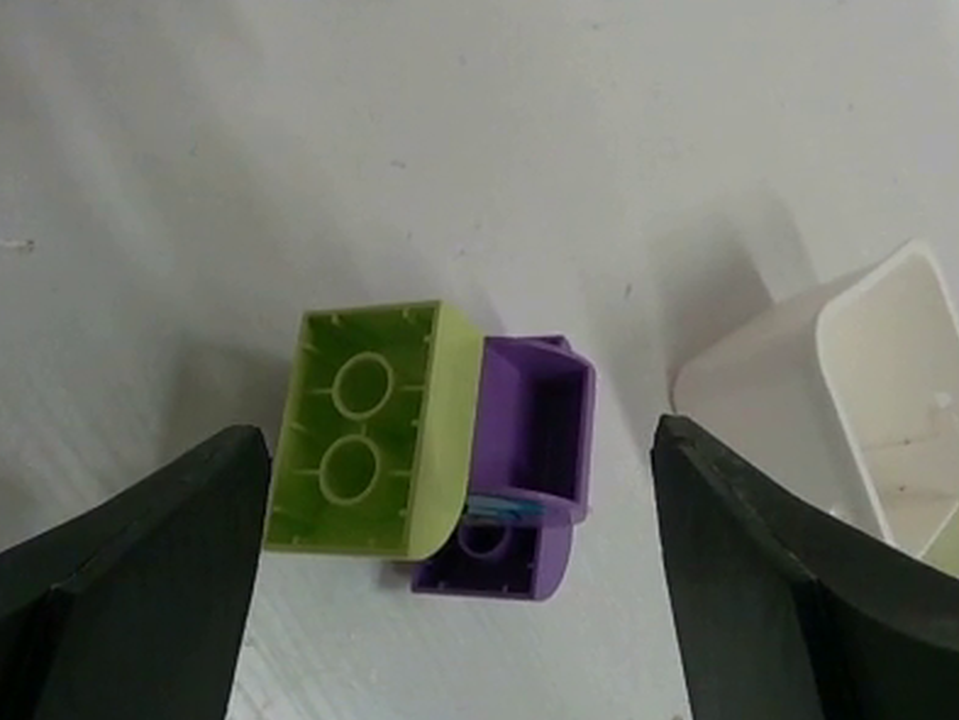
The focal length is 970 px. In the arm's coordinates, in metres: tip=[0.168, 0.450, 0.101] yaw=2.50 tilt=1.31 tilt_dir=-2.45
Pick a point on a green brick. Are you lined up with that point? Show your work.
Green brick: pixel (372, 467)
Where the gripper would land if lowered straight down: (346, 471)
Error right in the picture ≈ 0.004 m
Error up in the picture ≈ 0.001 m
Picture right, in the arm's axes = (cos(yaw), sin(yaw)) = (cos(2.50), sin(2.50)) = (-0.801, 0.598)
Picture up, in the arm's axes = (-sin(yaw), cos(yaw)) = (-0.598, -0.801)
Move = error right · picture right + error up · picture up = 0.004 · (-0.801, 0.598) + 0.001 · (-0.598, -0.801) = (-0.004, 0.002) m
Target = tip + move = (0.168, 0.450) + (-0.004, 0.002) = (0.164, 0.452) m
Length of the move = √((-0.004)² + 0.002²) = 0.004 m
Lined up (within 0.02 m)? 0.004 < 0.02, so yes
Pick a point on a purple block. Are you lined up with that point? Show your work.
Purple block: pixel (540, 384)
Where the gripper would land if lowered straight down: (346, 471)
Error right in the picture ≈ 0.050 m
Error up in the picture ≈ 0.025 m
Picture right, in the arm's axes = (cos(yaw), sin(yaw)) = (cos(2.50), sin(2.50)) = (-0.801, 0.598)
Picture up, in the arm's axes = (-sin(yaw), cos(yaw)) = (-0.598, -0.801)
Move = error right · picture right + error up · picture up = 0.050 · (-0.801, 0.598) + 0.025 · (-0.598, -0.801) = (-0.055, 0.010) m
Target = tip + move = (0.168, 0.450) + (-0.055, 0.010) = (0.113, 0.460) m
Length of the move = √((-0.055)² + 0.010²) = 0.056 m
Lined up (within 0.02 m)? 0.056 ≥ 0.02, so no
